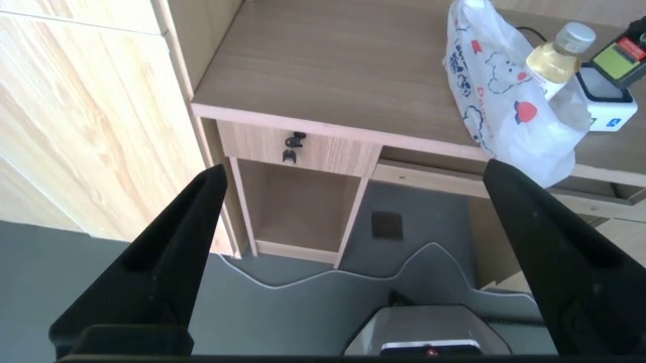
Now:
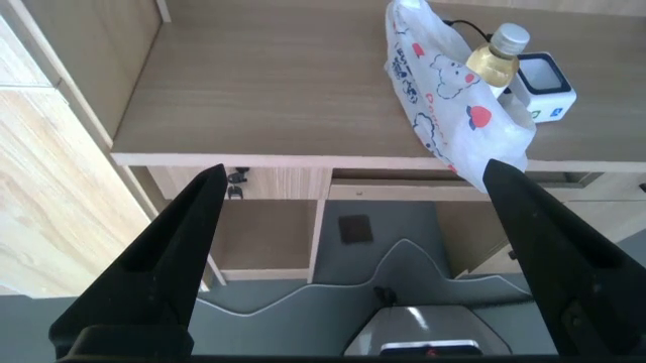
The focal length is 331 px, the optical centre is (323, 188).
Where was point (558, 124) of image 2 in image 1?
[614, 135]
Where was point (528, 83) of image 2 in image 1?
[587, 89]
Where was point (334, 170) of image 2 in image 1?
[383, 149]
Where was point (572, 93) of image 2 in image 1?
[634, 105]
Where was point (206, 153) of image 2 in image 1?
[272, 114]
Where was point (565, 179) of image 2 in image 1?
[613, 194]
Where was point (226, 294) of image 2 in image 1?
[256, 265]
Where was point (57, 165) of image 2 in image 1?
[144, 109]
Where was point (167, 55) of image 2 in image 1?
[245, 29]
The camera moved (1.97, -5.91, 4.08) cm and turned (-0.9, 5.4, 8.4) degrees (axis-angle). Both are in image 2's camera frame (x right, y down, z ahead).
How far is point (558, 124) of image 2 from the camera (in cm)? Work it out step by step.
Match in image 1: (614, 135)
Lens distortion: small
With the camera's turn undone = (614, 135) rotated by (0.9, -5.4, -8.4) degrees = (554, 97)
Disparity in y = 97 - 124 = -27 px
Pixels from centre = 97 - 188 = -91 px
Depth = (focal length * move down - pixels from centre * move ahead) / disparity = (331 * (-5.91) - (-91) * 4.08) / (-27) = (-1956.21 - (-371.28)) / (-27) = -1584.93 / (-27) = 58.7 cm
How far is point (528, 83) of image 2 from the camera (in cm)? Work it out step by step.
Match in image 1: (587, 89)
Lens distortion: small
With the camera's turn undone = (587, 89) rotated by (0.9, -5.4, -8.4) degrees = (525, 57)
Disparity in y = 57 - 83 = -26 px
Pixels from centre = 57 - 188 = -131 px
Depth = (focal length * move down - pixels from centre * move ahead) / disparity = (331 * (-5.91) - (-131) * 4.08) / (-26) = (-1956.21 - (-534.48)) / (-26) = -1421.73 / (-26) = 54.7 cm
